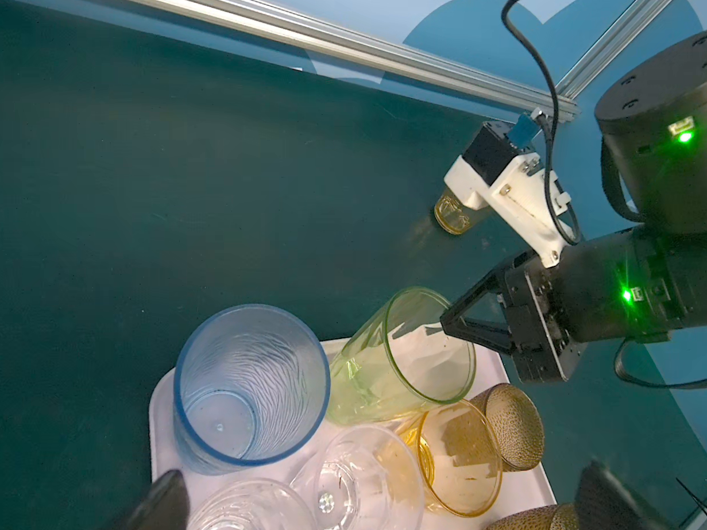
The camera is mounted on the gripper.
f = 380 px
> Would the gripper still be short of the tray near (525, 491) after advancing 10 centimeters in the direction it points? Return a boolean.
True
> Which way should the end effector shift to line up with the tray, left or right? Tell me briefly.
Confirmed: right.
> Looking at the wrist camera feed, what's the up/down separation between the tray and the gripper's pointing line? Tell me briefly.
About 31.5 centimeters down.
